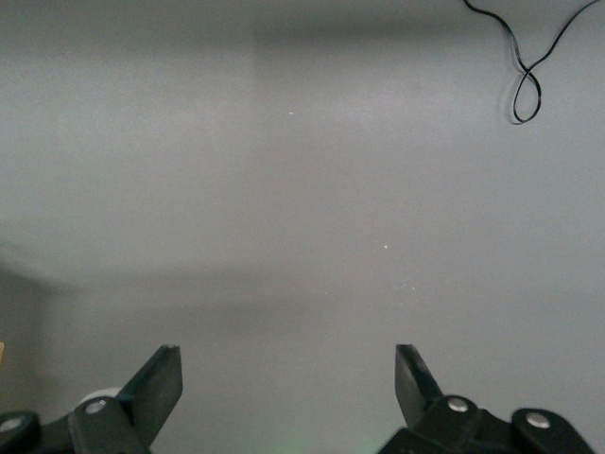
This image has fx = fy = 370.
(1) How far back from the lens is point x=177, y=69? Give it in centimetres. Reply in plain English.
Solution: The distance between the lens and point x=177, y=69 is 55.6 centimetres.
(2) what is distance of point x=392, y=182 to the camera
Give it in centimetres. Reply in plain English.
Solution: From the viewpoint of this photo, point x=392, y=182 is 57.5 centimetres away.
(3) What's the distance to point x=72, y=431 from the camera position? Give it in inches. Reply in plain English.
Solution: From the viewpoint of this photo, point x=72, y=431 is 3.9 inches away.
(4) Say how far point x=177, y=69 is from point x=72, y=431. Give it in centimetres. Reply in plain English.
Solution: A string stretched from point x=177, y=69 to point x=72, y=431 would measure 56.1 centimetres.
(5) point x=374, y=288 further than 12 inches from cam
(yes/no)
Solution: yes
